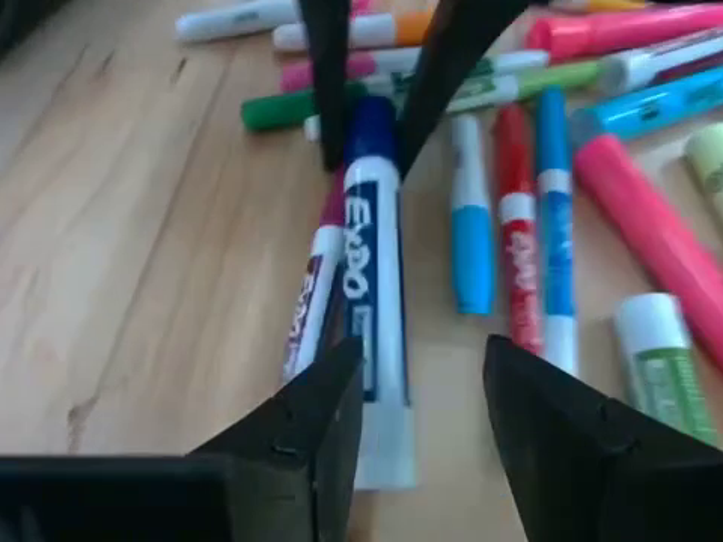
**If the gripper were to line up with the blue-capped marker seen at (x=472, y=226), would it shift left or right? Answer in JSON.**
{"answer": "right"}

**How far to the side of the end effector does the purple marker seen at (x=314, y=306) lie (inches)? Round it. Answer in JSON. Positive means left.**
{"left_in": 1}

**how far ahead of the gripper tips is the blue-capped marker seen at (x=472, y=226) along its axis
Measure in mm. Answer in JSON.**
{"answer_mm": 54}

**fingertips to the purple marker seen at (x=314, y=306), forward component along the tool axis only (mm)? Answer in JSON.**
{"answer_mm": 29}

